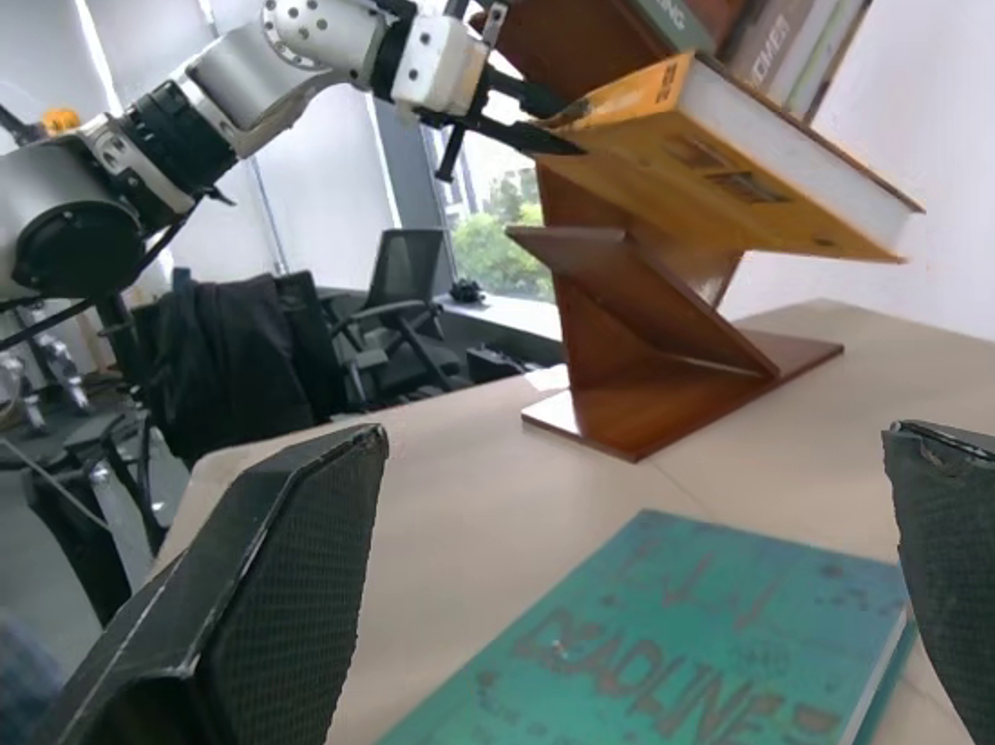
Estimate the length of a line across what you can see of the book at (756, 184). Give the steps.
Real size: about 22.1 cm
Edge pixels: (589, 92), (897, 261)
Size in pixels = sqrt((897 - 589)^2 + (261 - 92)^2) = 351 px
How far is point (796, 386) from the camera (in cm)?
64.1
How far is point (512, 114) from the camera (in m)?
0.50
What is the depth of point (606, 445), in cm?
58.0
